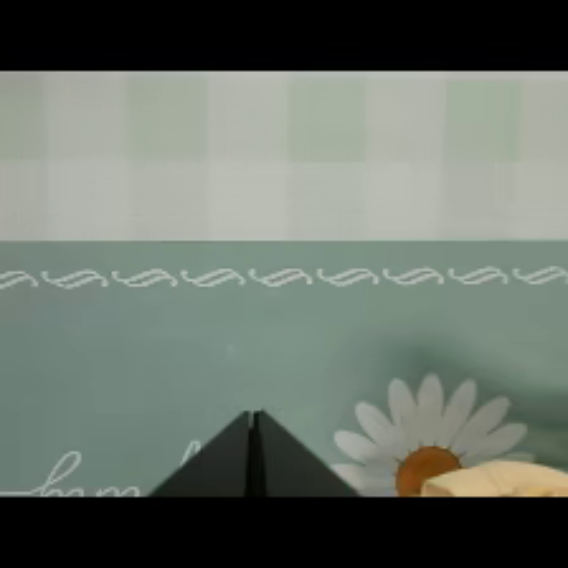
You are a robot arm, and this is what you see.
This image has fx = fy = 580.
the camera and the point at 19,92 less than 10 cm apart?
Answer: No.
